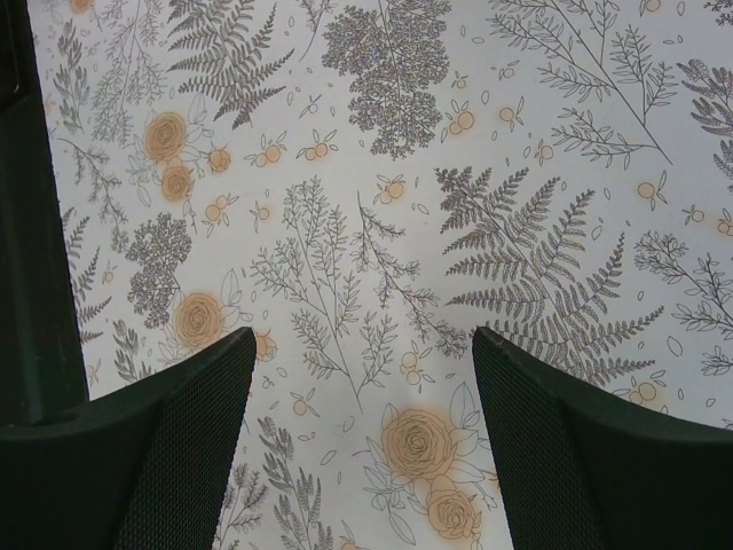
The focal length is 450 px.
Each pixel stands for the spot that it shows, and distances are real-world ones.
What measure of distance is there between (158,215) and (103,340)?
10.4cm

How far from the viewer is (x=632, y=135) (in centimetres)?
24.5

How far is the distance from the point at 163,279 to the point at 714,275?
13.46 inches

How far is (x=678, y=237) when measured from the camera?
23.3 cm

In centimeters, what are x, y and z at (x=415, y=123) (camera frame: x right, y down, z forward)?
(3.1, -9.9, 28.4)

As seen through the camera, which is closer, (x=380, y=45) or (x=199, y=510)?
(x=199, y=510)

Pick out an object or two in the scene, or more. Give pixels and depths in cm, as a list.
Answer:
- floral table (378, 206): 28.5 cm

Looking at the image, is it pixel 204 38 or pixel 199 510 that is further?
pixel 204 38

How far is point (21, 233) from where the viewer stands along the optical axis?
381 mm

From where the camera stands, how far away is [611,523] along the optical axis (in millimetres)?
66

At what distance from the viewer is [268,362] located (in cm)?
29.5

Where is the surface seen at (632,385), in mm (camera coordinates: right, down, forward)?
(138, 55, 231)

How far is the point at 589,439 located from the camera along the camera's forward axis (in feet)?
0.235

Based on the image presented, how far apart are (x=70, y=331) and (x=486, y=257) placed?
0.320 meters

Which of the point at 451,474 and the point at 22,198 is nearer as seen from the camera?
the point at 451,474

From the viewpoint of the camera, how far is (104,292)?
0.345m

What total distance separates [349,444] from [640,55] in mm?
279

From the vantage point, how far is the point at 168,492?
3.39 inches
